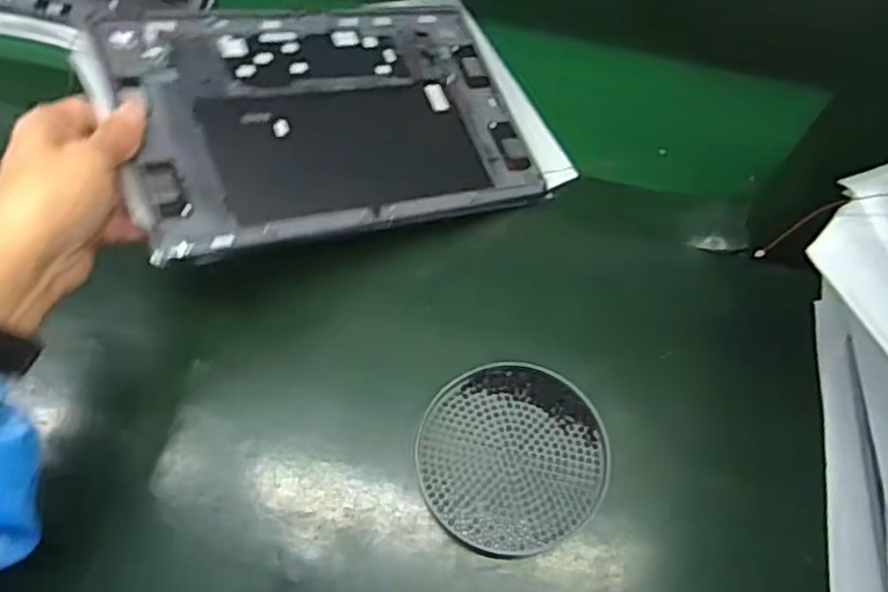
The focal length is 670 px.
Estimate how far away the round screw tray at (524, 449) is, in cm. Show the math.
Opposite edges: (511, 362), (511, 559)
Physical span ~ 11.9 cm
Apparent span = 559 - 362 = 197 px
Depth = focal length * physical span / apparent span = 670 * 11.9 / 197 = 40.5 cm
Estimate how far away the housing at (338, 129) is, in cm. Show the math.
Opposite edges: (123, 186), (520, 120)
Physical span ~ 25.9 cm
Apparent span = sqrt((520 - 123)**2 + (186 - 120)**2) = 402 px
Depth = focal length * physical span / apparent span = 670 * 25.9 / 402 = 43.2 cm
